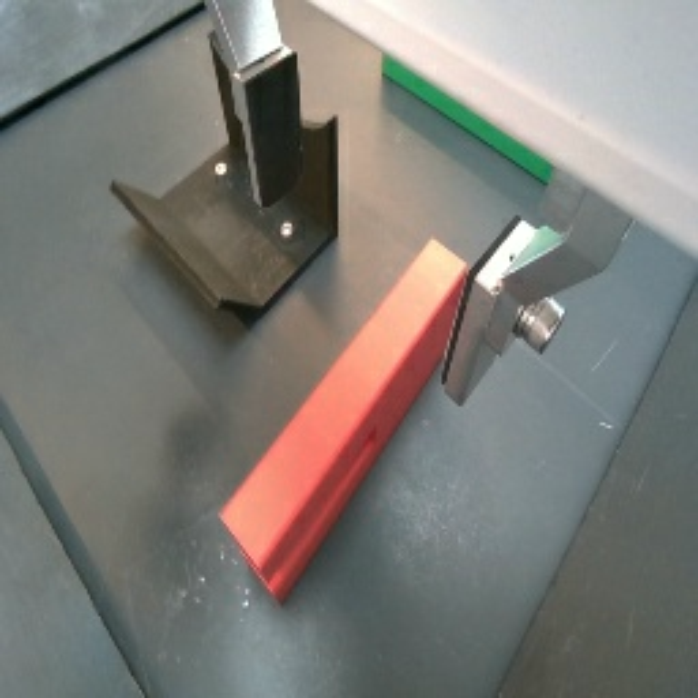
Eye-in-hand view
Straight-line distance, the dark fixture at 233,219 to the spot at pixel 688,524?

They're about 0.298 m apart.

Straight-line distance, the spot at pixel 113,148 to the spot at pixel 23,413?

They're about 0.192 m apart.

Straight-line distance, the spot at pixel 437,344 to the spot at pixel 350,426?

They're about 0.082 m apart.

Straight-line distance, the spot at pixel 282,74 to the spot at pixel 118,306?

They're about 0.211 m apart.

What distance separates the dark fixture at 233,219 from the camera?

Roughly 0.317 m.

